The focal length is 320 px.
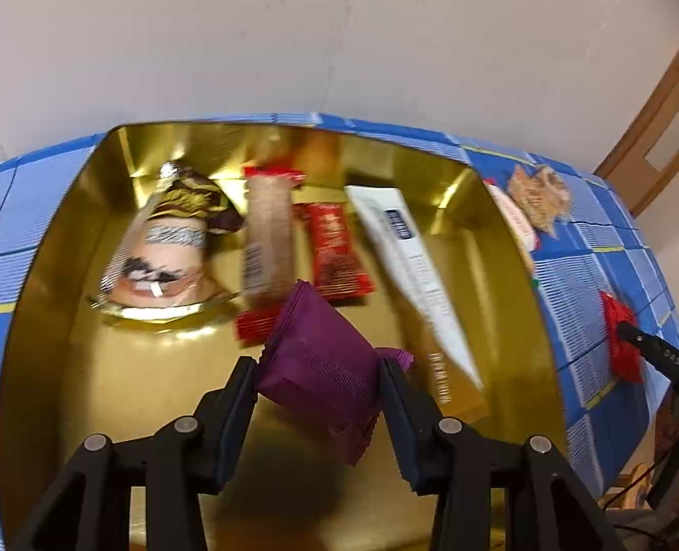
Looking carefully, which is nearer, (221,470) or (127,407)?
(221,470)

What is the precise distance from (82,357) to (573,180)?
672mm

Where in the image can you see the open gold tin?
(42, 282)

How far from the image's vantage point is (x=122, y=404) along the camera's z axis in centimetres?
12.4

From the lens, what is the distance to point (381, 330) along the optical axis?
0.186 m

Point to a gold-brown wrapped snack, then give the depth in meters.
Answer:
(166, 241), 0.147 meters

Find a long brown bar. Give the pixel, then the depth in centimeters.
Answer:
(268, 236), 17.0 centimeters

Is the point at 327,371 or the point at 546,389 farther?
the point at 546,389

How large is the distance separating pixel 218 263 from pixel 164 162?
91 millimetres

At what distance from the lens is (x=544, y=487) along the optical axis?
5.0 cm

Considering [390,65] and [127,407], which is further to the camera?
[390,65]

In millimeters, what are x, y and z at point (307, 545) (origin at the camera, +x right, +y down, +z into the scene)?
(-13, 133, 112)

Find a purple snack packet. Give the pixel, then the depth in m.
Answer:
[320,365], 0.108 m

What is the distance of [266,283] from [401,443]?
10.4 centimetres

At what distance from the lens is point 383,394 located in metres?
0.106

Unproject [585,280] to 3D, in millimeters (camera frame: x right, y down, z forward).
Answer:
(290, 5, 286)

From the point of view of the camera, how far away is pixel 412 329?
0.173 m

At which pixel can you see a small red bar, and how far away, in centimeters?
[335,252], 18.3 centimeters

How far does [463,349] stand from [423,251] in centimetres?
6.9

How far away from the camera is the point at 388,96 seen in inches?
12.75

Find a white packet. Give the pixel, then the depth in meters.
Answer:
(412, 267), 0.191 meters

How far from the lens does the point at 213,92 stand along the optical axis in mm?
255

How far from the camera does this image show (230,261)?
183mm
